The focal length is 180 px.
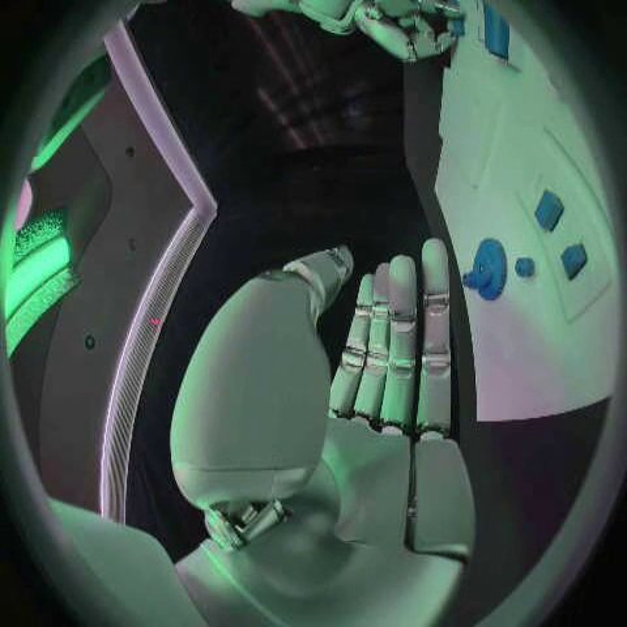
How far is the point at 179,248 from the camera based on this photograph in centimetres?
119.3

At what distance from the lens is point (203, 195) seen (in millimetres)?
1367

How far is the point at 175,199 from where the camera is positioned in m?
1.14

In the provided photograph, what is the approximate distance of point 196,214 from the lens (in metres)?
1.32

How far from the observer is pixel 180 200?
1.18m

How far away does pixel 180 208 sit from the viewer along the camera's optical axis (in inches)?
46.86

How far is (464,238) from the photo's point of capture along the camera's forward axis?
0.709ft

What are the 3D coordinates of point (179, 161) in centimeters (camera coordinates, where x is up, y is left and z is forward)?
(111.4, 123.9, 110.7)

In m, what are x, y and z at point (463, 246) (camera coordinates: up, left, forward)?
(0.089, -0.243, 0.223)

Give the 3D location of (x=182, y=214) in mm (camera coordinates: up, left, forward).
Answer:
(692, 1164, 1204)

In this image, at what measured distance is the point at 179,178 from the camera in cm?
113.6

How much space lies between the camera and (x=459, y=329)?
274mm
